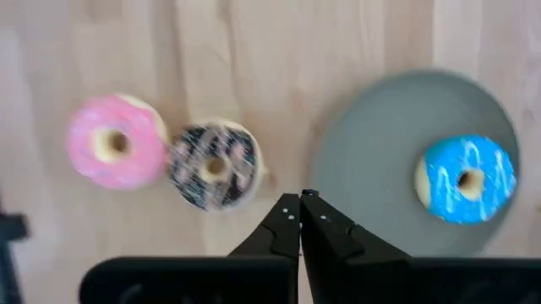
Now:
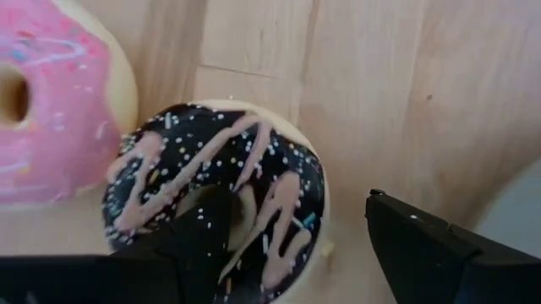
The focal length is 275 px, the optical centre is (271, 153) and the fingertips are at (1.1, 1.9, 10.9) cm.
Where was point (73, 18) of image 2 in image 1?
[136, 105]
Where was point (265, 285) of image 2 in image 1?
[240, 188]
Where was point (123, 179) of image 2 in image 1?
[174, 161]
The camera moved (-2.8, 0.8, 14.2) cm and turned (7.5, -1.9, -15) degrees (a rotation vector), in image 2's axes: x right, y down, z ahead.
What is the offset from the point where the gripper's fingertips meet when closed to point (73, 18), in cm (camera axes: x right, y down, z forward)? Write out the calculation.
Same point in image 1: (136, 105)
Lens distortion: small
Corrected for the turn = (136, 105) rotated by (-7.5, 1.9, 15) degrees = (162, 111)
Shift in y = 111 - 18 = 93 px
Pixels from centre = 111 - 153 = -42 px
Depth = (focal length * move down - pixels from centre * move ahead) / shift = (275 * 0.8 - (-42) * 14.2) / 93 = (220 - (-596.4)) / 93 = 816.4 / 93 = 8.8 cm
Right of the camera = (x - centre x) * depth / focal length = (73 - 271) * 8.8 / 275 = -6.3 cm
Down from the camera = (y - centre y) * depth / focal length = (18 - 153) * 8.8 / 275 = -4.3 cm
From the fingertips = (right, down, depth) - fingertips = (-6.3, -4.3, 8.8) - (1.1, 1.9, 10.9) = (-7.4, -6.2, -2.1) cm
Between the fingers? no
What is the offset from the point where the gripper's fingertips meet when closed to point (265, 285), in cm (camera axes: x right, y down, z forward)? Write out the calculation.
Same point in image 1: (240, 188)
Lens distortion: small
Corrected for the turn = (240, 188) rotated by (-7.5, 1.9, 15) degrees = (236, 216)
Shift in y = 216 - 285 = -69 px
Pixels from centre = 216 - 153 = 63 px
Depth = (focal length * move down - pixels from centre * move ahead) / shift = (275 * 0.8 - 63 * 14.2) / (-69) = (220 - 894.6) / (-69) = -674.6 / (-69) = 9.8 cm
Right of the camera = (x - centre x) * depth / focal length = (265 - 271) * 9.8 / 275 = -0.2 cm
Down from the camera = (y - centre y) * depth / focal length = (285 - 153) * 9.8 / 275 = 4.7 cm
From the fingertips = (right, down, depth) - fingertips = (-0.2, 4.7, 9.8) - (1.1, 1.9, 10.9) = (-1.3, 2.8, -1.1) cm
Between the fingers? no
